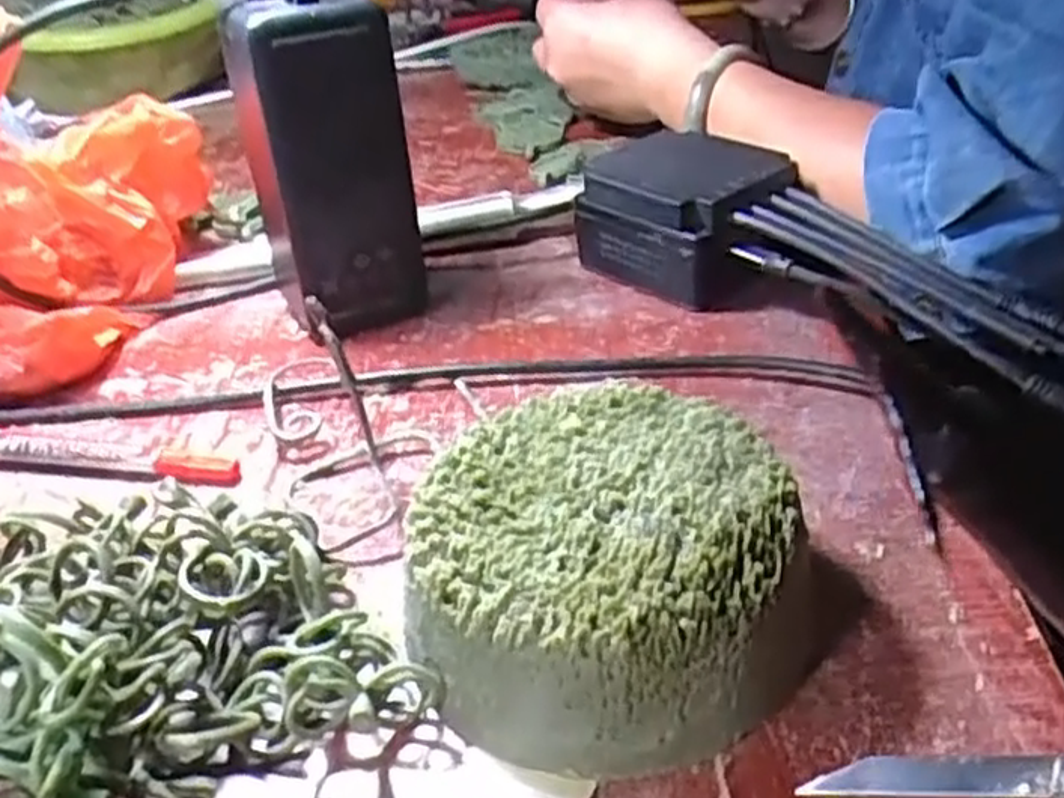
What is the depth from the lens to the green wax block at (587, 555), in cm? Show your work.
Edges: (405, 579), (813, 579)
Real size parallel to the image plane ≈ 10.8 cm
Size in pixels = 813 - 405 = 408 px
Focal length ≈ 1000 px
Depth = focal length · real size / size in pixels = 1000 · 10.8 / 408 = 26.5 cm
